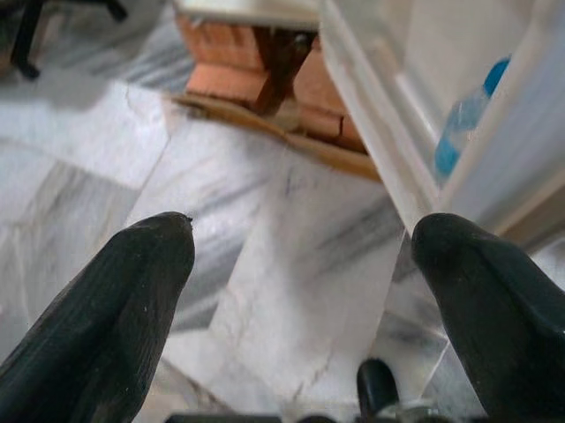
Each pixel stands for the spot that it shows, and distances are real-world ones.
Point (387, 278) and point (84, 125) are 917 mm apart.
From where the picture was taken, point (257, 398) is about 676 mm away.
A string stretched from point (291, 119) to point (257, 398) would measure 621 mm.
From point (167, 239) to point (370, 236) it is 695 mm.
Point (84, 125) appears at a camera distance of 1017 mm.
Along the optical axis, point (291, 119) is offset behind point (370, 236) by 138 mm.
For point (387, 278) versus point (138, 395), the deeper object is point (387, 278).
